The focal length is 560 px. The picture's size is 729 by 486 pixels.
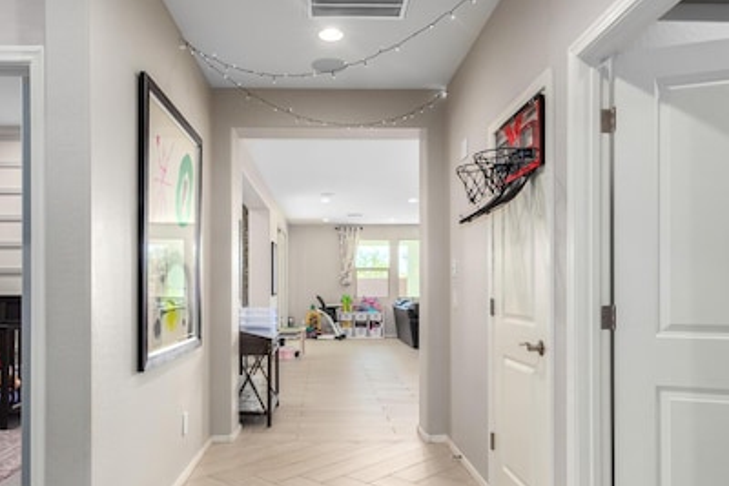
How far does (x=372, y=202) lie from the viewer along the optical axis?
31.4ft

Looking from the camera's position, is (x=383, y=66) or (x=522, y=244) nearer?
(x=522, y=244)

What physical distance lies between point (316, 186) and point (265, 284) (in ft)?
7.22

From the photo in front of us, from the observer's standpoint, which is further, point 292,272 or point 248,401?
point 292,272

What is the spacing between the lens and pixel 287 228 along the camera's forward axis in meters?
12.4

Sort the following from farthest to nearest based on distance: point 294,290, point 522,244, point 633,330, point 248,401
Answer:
point 294,290 > point 248,401 > point 522,244 > point 633,330

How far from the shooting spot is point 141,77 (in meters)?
2.35

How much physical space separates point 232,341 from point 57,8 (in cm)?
250

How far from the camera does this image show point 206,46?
10.6 feet

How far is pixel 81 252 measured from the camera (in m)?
1.80

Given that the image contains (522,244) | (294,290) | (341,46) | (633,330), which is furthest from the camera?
(294,290)

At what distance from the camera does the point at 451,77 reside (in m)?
3.75

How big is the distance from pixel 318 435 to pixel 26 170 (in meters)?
2.51

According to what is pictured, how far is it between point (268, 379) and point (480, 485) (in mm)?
1778

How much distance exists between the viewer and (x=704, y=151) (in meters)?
1.84

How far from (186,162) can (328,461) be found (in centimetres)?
196

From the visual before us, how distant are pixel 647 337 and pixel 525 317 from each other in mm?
618

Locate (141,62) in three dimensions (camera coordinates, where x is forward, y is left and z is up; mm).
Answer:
(2400, 974, 780)

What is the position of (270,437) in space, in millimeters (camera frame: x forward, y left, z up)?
(3830, 669, -1381)

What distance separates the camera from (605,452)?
6.20 ft

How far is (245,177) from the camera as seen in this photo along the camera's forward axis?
6.70 m

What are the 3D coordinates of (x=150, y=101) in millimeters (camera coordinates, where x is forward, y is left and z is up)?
(2423, 946, 622)

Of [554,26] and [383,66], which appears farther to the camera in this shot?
[383,66]
